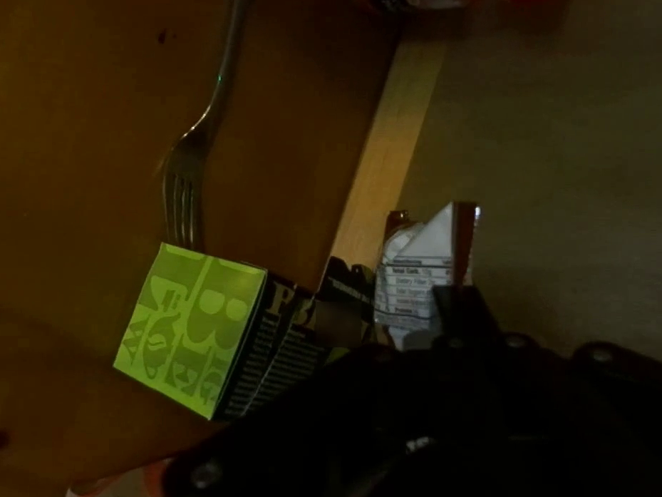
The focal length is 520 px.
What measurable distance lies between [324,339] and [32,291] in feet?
0.442

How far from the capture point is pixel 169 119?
0.917 ft

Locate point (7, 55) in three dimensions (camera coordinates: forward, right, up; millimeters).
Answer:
(222, -131, 79)

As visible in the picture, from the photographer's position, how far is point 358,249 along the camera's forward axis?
0.384m

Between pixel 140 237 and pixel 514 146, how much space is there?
234 mm

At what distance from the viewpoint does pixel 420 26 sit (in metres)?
0.409

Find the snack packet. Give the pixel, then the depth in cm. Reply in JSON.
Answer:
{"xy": [414, 288], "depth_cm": 17.5}

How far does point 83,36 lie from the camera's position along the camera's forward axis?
9.53 inches

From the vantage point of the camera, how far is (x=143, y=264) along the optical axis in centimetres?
28.2

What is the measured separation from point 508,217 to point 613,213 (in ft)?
0.198

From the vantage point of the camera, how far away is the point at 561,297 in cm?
29.0

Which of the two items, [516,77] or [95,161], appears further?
[516,77]

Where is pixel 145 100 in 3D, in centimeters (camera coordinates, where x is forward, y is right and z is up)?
(26.8, -9.2, 7.4)

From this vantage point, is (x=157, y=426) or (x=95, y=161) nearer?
(x=95, y=161)

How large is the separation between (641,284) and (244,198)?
0.754 feet

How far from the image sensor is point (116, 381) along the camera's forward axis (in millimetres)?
281

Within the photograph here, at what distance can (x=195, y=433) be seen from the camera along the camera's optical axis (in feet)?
1.060

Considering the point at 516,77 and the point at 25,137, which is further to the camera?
the point at 516,77
